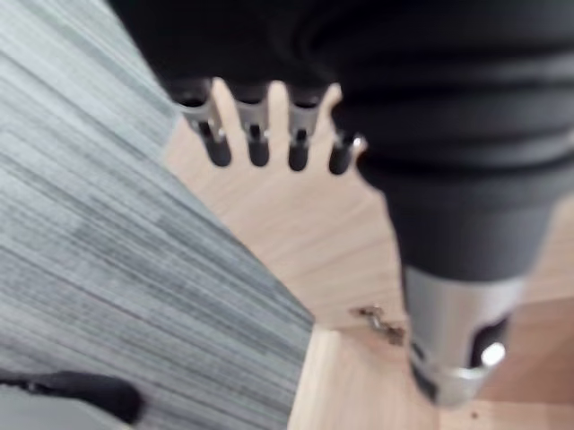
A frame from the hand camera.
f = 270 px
Prompt: How far does the spot at pixel (120, 207) lie from the point of view of this shot?
Response: That's 16.3 in.

Prompt: the camera and the spot at pixel (320, 402) more than 9.9 in apart?
Response: Yes

Prompt: How much distance separates the camera from the spot at pixel (517, 364)?
Response: Depth: 15.3 in.

Prompt: Depth to the spot at pixel (302, 352), please.
Response: 20.2 in, roughly.

